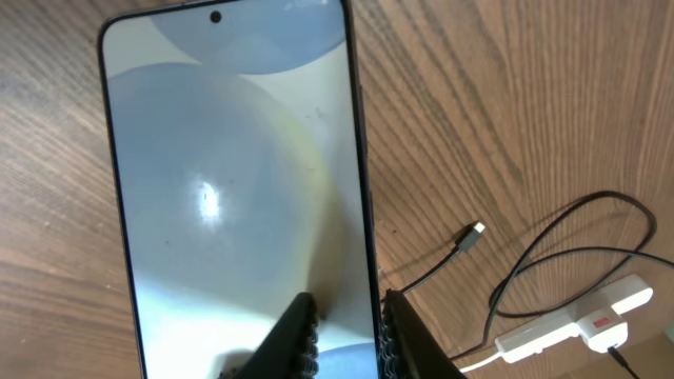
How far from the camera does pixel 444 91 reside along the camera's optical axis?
0.619ft

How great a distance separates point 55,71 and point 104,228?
0.093 m

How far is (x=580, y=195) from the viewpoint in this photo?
0.963 ft

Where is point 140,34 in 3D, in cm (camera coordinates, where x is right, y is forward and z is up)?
(-4.7, 8.0, 3.7)

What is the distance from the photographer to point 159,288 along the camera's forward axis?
93 mm

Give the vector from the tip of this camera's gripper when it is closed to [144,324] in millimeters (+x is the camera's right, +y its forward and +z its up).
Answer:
(-55, 3, -5)

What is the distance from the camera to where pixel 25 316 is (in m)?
0.226

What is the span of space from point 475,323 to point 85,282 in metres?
0.409

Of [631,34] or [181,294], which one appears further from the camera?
[631,34]

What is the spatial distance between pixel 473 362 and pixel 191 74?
0.594 meters

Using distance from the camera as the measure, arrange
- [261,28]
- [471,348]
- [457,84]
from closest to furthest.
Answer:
[261,28]
[457,84]
[471,348]

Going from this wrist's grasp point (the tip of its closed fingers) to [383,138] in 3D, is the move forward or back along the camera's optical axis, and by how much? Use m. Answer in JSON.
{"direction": "forward", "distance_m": 0.105}

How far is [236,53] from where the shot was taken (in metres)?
0.077

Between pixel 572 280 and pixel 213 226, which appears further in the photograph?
pixel 572 280

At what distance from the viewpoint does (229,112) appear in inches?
3.17

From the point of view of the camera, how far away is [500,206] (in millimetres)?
275

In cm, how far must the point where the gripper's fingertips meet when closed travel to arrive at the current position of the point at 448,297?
29.9

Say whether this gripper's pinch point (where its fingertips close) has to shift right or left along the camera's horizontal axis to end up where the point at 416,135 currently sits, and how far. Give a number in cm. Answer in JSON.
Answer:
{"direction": "right", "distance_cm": 4.8}

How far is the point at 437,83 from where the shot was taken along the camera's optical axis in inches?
7.27

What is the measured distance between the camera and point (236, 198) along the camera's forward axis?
3.34 inches

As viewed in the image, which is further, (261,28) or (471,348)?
(471,348)

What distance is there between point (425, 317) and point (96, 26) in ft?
1.232

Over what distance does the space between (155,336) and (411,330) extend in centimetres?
7.4

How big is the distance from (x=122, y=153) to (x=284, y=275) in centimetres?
5.2

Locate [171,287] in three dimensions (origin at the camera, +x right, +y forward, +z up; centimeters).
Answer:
(-4.5, 9.3, -2.7)

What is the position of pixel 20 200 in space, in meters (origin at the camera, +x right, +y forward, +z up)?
(-0.159, 0.170, -0.005)

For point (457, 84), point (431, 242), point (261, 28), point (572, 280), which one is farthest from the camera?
point (572, 280)
